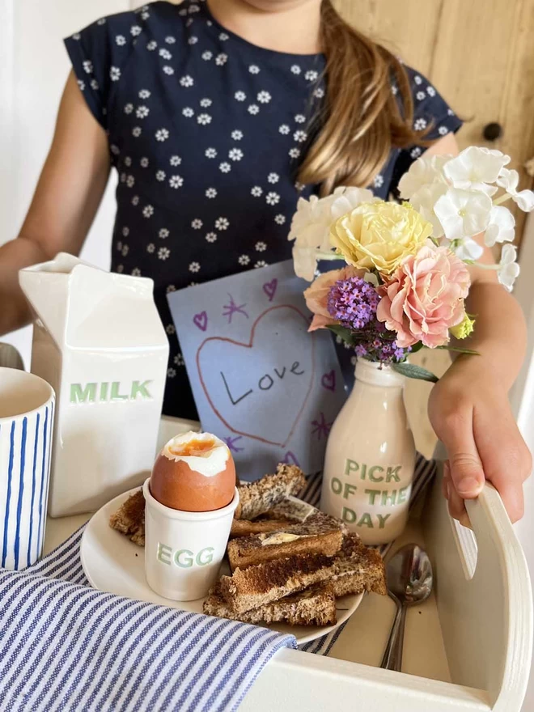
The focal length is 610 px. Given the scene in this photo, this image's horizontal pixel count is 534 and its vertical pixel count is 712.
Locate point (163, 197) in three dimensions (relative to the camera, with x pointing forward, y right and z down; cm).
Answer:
(79, -13, -21)

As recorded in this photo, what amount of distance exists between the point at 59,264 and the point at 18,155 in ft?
3.08

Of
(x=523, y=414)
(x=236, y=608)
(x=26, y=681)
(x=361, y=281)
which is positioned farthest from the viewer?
(x=523, y=414)

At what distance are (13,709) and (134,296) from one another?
0.32 m

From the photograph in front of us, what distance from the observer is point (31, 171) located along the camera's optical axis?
1.39 m

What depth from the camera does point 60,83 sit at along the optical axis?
4.60ft

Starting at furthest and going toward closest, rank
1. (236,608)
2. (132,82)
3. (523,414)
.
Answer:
(523,414) → (132,82) → (236,608)

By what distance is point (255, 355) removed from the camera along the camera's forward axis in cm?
63

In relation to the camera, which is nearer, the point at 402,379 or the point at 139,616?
the point at 139,616

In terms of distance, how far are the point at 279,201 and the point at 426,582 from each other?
50cm

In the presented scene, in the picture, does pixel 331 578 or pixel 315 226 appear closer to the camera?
pixel 331 578

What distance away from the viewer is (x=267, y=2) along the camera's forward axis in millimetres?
764

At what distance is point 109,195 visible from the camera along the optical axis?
1.63 m

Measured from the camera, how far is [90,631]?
0.34 metres

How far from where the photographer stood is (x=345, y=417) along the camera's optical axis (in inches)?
21.2

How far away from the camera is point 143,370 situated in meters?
0.51

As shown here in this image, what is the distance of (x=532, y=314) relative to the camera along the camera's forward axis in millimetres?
1241

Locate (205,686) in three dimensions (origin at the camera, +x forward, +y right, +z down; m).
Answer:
(0.32, -0.03, 0.17)

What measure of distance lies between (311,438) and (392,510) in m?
0.13

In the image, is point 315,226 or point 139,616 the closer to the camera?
point 139,616

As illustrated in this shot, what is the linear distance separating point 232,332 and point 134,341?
14 centimetres

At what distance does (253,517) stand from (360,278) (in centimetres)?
22

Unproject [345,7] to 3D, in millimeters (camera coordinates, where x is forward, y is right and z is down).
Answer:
(1534, 197, -877)
